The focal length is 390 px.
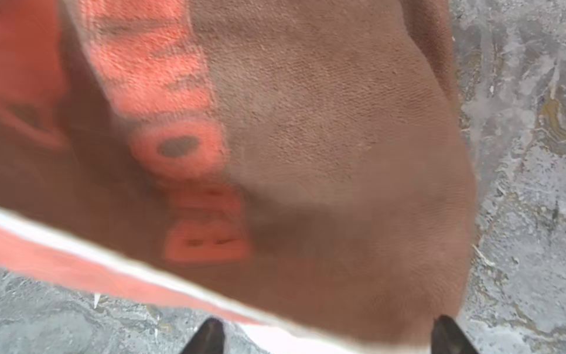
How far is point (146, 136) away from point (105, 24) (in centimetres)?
4.0

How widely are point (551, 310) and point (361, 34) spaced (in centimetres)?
16.4

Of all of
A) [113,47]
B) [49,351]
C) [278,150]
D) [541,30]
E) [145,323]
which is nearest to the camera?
[113,47]

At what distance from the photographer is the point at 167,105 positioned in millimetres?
148

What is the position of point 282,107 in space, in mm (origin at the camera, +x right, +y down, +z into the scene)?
(0, -26, 154)

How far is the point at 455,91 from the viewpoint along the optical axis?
8.62 inches

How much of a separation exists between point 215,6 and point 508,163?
0.173 meters

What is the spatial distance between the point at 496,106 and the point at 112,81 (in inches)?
7.70

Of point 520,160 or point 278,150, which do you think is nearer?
point 278,150

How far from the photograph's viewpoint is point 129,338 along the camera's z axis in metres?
0.286

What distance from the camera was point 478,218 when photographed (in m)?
0.213

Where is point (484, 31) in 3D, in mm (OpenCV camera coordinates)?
(122, -82, 216)

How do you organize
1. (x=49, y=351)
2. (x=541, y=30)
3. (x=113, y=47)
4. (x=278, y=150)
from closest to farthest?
(x=113, y=47)
(x=278, y=150)
(x=541, y=30)
(x=49, y=351)

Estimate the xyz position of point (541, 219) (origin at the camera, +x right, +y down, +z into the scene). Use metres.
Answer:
(0.139, 0.021, 0.202)

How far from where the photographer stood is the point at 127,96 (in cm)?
14.5

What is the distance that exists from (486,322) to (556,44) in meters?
0.150

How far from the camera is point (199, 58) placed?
0.474ft

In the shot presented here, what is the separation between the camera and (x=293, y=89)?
0.152 m

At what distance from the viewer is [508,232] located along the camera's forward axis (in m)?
0.207

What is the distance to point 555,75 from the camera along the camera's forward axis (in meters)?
0.202

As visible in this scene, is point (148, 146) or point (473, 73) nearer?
point (148, 146)

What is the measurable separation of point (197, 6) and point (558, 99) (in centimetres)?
19.5

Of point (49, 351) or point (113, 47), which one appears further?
point (49, 351)
